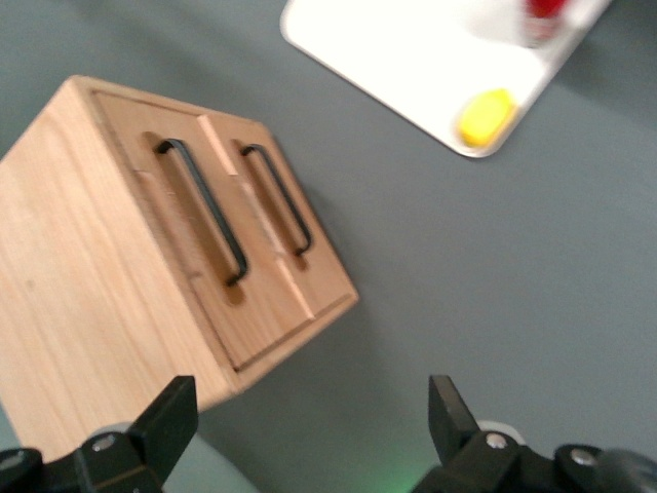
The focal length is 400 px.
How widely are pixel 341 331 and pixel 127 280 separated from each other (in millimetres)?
386

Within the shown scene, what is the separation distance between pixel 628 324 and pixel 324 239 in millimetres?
437

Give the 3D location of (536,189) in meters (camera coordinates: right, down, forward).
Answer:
(0.273, -0.077, 0.528)

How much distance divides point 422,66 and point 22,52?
87.4 cm

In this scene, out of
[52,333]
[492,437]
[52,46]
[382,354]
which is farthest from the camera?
[52,46]

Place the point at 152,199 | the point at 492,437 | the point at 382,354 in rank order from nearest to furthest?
the point at 492,437, the point at 152,199, the point at 382,354

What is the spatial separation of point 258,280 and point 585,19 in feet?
1.65

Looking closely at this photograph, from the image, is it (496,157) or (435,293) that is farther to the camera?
(435,293)

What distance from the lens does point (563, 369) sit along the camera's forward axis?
553 millimetres

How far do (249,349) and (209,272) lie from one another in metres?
0.09

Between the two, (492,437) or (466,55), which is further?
(466,55)

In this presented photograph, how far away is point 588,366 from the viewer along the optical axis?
1.772 ft

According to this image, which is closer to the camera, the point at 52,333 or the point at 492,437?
the point at 492,437

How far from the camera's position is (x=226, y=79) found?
677mm

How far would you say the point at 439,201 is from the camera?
0.58 metres

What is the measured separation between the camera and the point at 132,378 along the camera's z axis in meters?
0.39

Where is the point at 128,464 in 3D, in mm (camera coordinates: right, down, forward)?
(-45, 48, 86)

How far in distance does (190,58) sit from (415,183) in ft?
1.51

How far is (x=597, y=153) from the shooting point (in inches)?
19.50

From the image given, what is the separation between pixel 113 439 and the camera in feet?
0.33

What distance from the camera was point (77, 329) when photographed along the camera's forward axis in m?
0.41

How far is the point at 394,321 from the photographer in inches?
25.05

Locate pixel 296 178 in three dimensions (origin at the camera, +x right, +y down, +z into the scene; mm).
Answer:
(-61, -114, 658)
